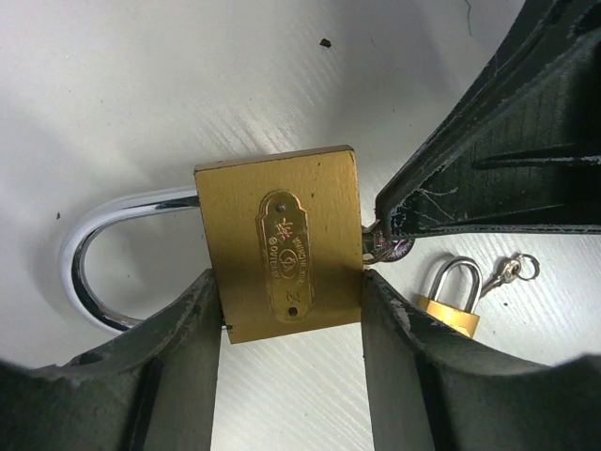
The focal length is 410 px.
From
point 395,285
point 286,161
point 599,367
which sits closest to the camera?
point 599,367

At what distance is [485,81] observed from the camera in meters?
0.13

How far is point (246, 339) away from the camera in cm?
14.2

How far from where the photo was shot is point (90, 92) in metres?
0.14

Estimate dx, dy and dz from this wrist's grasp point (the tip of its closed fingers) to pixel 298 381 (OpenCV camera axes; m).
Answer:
(0.001, 0.052, 0.035)

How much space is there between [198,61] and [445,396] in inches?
5.43

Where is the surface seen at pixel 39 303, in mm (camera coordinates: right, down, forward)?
(-91, 27, 140)

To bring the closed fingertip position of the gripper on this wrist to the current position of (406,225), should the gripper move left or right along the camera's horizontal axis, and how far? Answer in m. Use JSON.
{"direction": "right", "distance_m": 0.037}

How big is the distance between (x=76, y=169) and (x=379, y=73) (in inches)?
5.14

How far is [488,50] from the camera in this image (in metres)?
0.21

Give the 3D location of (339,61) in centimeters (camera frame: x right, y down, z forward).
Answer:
(1.7, -7.0, 17.4)

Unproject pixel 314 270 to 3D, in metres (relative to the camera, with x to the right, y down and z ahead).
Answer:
(0.005, 0.015, 0.136)

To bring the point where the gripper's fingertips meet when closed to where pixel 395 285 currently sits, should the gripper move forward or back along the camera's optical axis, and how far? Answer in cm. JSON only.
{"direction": "forward", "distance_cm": 5.1}

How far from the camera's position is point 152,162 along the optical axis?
14.9 cm

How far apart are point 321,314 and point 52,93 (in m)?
0.12

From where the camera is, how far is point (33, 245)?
0.14 meters

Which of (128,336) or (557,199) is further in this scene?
(557,199)

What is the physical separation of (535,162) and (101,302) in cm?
15.4

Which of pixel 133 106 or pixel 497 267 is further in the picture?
pixel 497 267

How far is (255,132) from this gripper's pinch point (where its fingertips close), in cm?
6.0

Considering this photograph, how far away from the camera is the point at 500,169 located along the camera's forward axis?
0.13 metres

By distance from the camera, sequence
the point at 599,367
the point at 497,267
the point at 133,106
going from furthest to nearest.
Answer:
1. the point at 497,267
2. the point at 133,106
3. the point at 599,367

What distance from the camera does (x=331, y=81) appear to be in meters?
0.17

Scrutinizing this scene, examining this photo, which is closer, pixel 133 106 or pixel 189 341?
pixel 189 341

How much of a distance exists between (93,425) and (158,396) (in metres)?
0.02

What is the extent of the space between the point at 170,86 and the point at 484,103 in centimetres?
10.7

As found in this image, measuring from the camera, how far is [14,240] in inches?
5.30
